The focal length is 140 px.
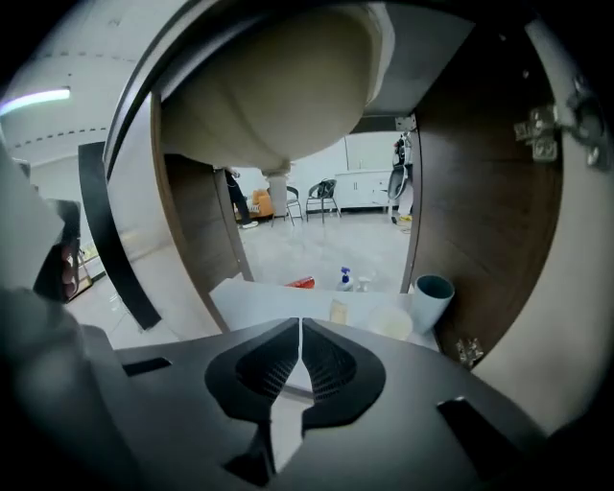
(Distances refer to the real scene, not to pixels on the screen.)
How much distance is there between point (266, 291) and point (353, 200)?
239.1 centimetres

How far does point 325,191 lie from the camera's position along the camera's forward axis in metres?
2.326

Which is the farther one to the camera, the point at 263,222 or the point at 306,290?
the point at 263,222

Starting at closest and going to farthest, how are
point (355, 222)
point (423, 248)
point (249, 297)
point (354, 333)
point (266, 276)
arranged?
point (354, 333), point (423, 248), point (249, 297), point (266, 276), point (355, 222)

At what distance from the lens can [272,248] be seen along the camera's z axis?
5.030 ft

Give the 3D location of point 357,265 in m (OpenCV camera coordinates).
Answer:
(0.378, 0.132, 0.995)

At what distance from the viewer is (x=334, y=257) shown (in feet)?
3.816

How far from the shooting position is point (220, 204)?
557 mm

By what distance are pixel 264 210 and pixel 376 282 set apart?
8.587 ft

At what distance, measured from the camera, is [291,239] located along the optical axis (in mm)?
1752

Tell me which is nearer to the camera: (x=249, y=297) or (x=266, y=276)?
(x=249, y=297)

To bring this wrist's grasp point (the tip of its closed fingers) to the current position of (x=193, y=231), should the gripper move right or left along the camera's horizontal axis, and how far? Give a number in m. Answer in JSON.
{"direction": "left", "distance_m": 0.401}

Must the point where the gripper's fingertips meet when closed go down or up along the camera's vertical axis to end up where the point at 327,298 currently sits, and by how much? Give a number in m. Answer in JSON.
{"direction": "down", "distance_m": 0.102}

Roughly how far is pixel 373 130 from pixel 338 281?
75.9cm

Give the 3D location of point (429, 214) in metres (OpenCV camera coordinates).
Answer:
(0.332, -0.086, 0.311)

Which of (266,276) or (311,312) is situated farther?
(266,276)

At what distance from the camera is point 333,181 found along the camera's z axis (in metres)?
2.272

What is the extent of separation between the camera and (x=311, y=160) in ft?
9.042

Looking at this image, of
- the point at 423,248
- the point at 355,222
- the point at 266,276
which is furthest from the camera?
the point at 355,222

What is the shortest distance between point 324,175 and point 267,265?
2398 millimetres

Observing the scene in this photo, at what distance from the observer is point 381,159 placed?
246.5cm

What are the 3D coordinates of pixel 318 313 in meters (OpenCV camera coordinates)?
(0.037, 0.180, 0.371)

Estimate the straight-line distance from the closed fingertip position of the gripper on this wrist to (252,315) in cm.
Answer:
35.1

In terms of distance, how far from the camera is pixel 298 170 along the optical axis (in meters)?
2.881

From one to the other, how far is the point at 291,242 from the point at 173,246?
1.521 metres

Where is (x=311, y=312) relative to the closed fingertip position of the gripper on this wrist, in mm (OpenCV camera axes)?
(26, 127, 272)

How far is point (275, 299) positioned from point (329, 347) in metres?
0.392
